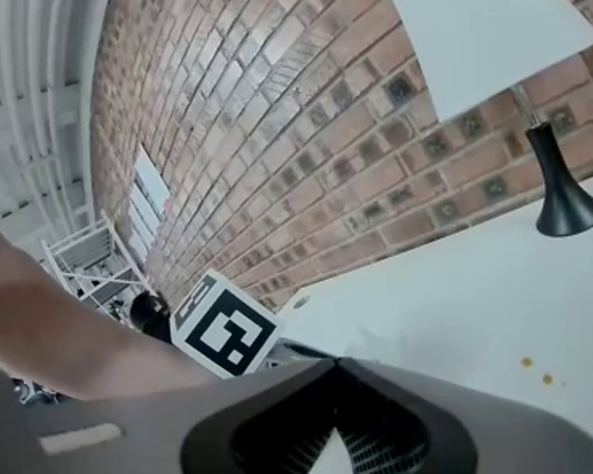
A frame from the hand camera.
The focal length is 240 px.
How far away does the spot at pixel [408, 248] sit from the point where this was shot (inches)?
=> Maybe 19.4 in.
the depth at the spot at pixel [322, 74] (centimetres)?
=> 43.4 cm or so.
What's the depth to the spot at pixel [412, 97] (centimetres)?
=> The depth is 35.6 cm.
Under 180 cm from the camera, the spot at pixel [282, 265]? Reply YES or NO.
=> YES
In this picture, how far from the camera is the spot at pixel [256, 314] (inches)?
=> 7.3 in, roughly.
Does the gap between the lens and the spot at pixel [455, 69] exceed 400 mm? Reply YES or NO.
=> NO
